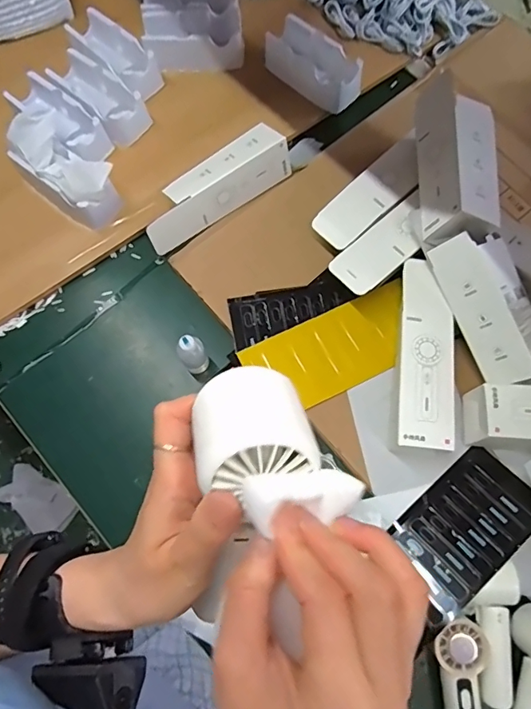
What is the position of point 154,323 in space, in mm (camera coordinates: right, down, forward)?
(-160, -44, 685)

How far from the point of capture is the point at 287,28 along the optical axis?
2.599 ft

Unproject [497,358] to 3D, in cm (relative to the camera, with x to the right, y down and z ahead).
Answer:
(27.7, 0.5, 56.4)

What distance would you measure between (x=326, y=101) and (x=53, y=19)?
50.9 cm

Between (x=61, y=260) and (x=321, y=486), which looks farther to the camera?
(x=61, y=260)

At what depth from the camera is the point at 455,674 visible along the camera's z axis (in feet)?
1.645

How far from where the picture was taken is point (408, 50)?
2.712ft

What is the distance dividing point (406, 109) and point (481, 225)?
1.053 ft

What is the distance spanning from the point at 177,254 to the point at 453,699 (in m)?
0.650

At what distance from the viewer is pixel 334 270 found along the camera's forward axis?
604 millimetres

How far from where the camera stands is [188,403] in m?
0.242

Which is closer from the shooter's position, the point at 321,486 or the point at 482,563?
the point at 321,486

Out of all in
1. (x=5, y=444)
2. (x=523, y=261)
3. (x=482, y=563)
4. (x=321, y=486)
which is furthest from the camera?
(x=5, y=444)

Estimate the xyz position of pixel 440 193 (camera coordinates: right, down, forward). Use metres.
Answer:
(0.213, -0.195, 0.584)

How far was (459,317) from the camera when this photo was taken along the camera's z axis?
58.3 centimetres

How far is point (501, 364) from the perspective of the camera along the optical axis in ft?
1.850

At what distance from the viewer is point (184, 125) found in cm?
78.9

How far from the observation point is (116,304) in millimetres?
693

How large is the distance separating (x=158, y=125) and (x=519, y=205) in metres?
0.577

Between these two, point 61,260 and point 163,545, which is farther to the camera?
point 61,260

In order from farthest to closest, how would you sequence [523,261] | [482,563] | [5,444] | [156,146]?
[5,444] > [156,146] > [523,261] > [482,563]

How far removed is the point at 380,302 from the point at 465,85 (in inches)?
17.50

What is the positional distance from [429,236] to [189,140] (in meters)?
0.429
